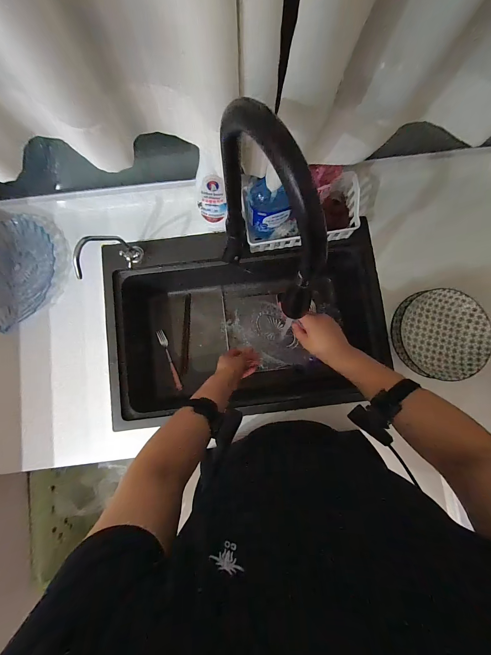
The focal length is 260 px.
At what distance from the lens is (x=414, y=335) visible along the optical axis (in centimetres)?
61.6

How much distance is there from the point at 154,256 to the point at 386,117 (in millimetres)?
555

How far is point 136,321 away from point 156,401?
0.246 metres

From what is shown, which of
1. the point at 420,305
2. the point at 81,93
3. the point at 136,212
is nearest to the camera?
the point at 81,93

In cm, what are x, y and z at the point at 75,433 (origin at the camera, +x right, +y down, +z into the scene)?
(-39.4, 24.4, 60.9)

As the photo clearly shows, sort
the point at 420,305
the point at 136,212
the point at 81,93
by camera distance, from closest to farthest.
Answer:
the point at 81,93
the point at 420,305
the point at 136,212

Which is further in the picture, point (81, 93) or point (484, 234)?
point (484, 234)

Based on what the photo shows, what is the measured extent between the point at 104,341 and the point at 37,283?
0.215m

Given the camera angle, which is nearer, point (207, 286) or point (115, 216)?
point (115, 216)

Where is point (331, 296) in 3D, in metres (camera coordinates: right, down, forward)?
(0.284, -0.102, 0.865)

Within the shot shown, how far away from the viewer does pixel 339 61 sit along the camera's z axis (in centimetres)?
28.5

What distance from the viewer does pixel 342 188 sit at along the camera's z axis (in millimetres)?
652

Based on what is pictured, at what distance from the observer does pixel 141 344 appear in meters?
0.794

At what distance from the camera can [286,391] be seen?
0.689m

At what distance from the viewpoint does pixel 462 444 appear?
33.6cm

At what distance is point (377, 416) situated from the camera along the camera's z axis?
425mm

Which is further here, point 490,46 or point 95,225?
point 95,225

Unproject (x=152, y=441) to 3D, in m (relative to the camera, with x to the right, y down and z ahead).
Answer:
(-0.137, 0.169, 0.390)

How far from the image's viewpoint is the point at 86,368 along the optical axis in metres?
0.645

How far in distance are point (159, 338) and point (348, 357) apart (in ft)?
1.894

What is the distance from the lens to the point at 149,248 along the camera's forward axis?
67.7 centimetres

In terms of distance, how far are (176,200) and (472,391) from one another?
35.44 inches

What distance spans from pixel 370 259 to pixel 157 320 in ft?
2.070
